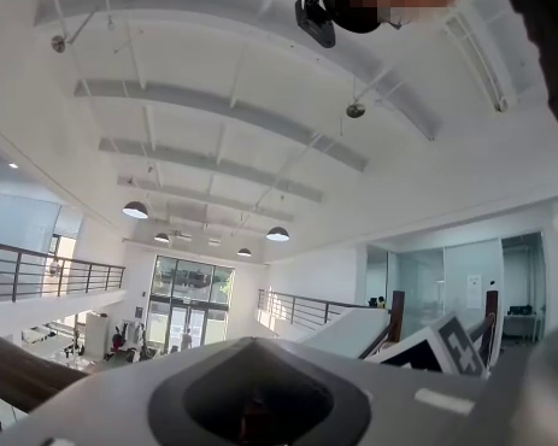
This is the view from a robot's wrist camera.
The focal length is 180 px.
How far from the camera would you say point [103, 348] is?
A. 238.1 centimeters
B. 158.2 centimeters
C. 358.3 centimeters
C. 358.3 centimeters
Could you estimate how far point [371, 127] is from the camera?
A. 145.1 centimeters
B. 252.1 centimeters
B. 252.1 centimeters
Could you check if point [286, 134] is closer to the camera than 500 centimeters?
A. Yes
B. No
A. Yes
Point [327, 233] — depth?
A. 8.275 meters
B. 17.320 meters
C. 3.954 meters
C. 3.954 meters
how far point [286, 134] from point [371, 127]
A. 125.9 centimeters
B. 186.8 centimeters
A. 125.9 centimeters
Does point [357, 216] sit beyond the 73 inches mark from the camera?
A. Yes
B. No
A. Yes
